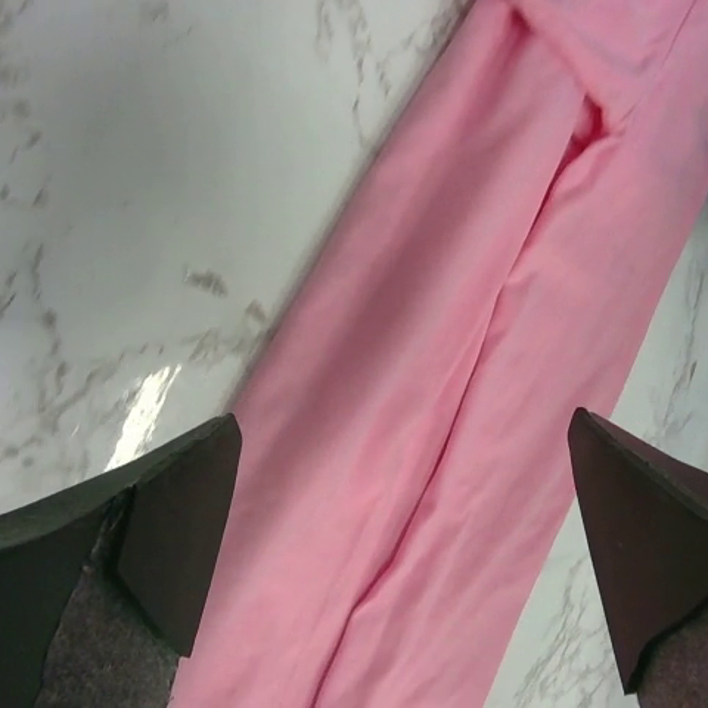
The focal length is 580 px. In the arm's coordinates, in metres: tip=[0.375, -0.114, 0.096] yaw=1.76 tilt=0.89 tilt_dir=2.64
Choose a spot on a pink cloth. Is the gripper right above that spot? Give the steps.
Pink cloth: at (477, 301)
Where the gripper would land: (265, 365)
Error right in the image ≈ 0.098 m
Error up in the image ≈ 0.016 m
Image right, in the arm's axes = (cos(yaw), sin(yaw)) = (cos(1.76), sin(1.76)) = (-0.188, 0.982)
Image up, in the arm's axes = (-sin(yaw), cos(yaw)) = (-0.982, -0.188)
Move = error right * image right + error up * image up = 0.098 * (-0.188, 0.982) + 0.016 * (-0.982, -0.188) = (-0.034, 0.093) m
Target = tip + move = (0.375, -0.114) + (-0.034, 0.093) = (0.341, -0.021) m
Distance to move = sqrt((-0.034)^2 + 0.093^2) = 0.099 m
Lined up (within 0.02 m)? 0.099 >= 0.02, so no
